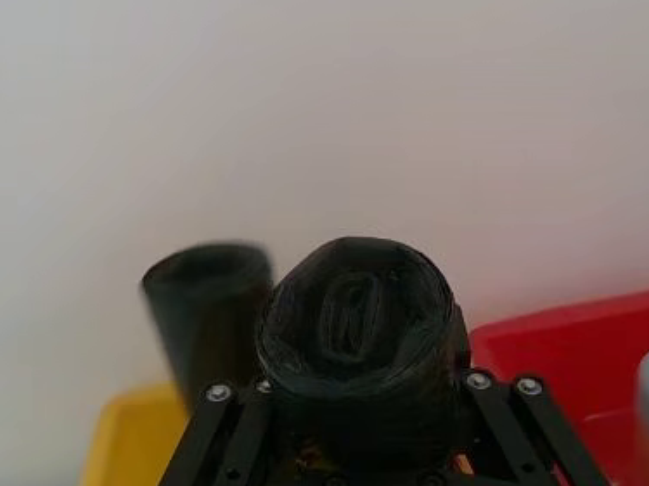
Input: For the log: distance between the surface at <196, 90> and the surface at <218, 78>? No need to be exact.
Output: 12 millimeters
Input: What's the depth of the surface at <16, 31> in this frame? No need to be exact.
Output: 293 millimeters
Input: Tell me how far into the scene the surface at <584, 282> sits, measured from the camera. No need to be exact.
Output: 383 millimeters
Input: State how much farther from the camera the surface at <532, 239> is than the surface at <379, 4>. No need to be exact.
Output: 66 millimeters
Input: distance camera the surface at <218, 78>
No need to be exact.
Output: 310 millimeters
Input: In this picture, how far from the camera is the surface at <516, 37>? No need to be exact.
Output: 312 millimeters
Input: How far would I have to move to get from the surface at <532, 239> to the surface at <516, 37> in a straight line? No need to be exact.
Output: 110 millimeters
